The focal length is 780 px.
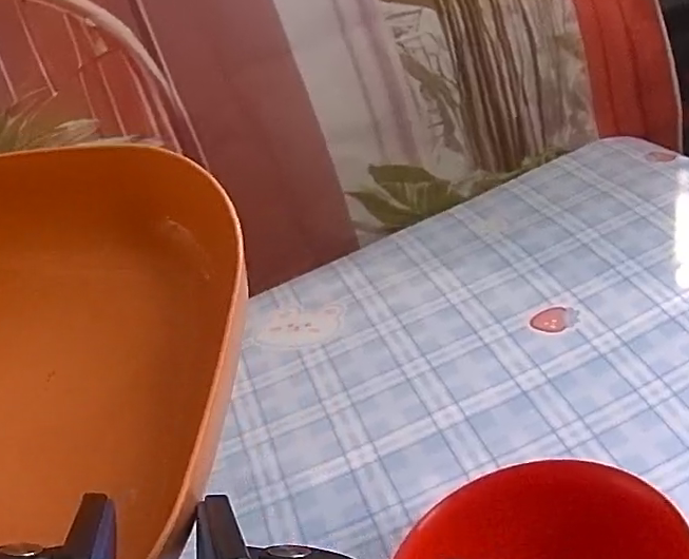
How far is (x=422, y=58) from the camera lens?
727 millimetres

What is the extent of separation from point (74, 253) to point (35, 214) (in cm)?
1.8

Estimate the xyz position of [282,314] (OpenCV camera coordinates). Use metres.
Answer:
(-0.045, 0.025, 0.571)

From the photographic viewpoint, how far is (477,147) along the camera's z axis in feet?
2.585

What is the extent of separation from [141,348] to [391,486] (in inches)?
9.56

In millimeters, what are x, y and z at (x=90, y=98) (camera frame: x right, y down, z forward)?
(-213, -159, 646)

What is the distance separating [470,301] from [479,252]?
0.192 ft

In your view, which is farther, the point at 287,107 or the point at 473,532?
the point at 287,107

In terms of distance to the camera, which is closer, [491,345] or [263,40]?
[491,345]

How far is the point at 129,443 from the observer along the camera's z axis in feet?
0.567

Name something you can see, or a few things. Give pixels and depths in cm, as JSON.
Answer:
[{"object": "blue checked cloth", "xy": [667, 354], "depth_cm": 41.9}, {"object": "red round bowl", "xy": [558, 545], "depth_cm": 30.6}]

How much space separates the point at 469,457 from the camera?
1.324 feet

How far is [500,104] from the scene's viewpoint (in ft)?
2.530

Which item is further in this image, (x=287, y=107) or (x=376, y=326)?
(x=287, y=107)

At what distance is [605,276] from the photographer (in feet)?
1.619

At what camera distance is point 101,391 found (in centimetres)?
18.5

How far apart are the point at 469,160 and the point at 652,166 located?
0.763 feet

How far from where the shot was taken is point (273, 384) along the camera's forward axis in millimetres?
502
